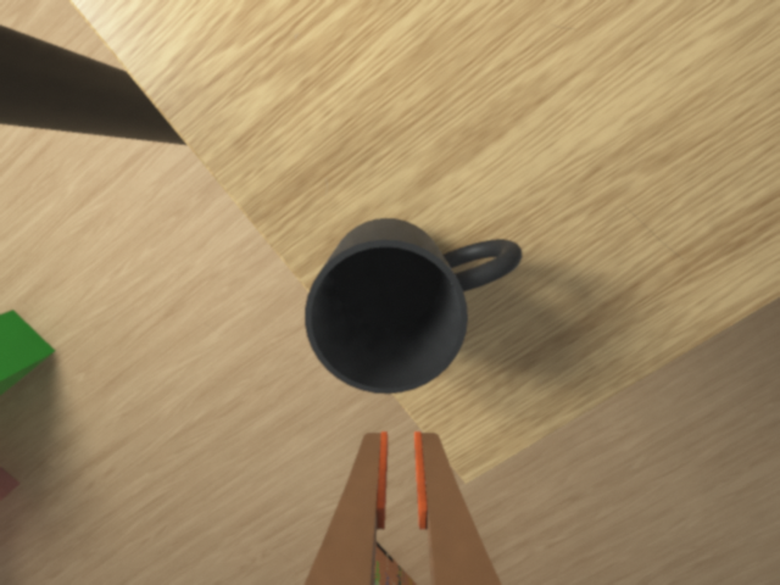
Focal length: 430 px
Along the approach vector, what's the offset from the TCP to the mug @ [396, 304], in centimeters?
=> 16.5 cm
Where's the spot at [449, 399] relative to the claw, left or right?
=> right
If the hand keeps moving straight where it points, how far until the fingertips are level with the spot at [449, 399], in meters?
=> 0.169 m
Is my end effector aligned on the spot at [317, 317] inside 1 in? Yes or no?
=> no
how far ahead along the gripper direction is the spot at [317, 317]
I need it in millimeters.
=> 100 mm
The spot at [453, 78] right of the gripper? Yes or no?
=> yes
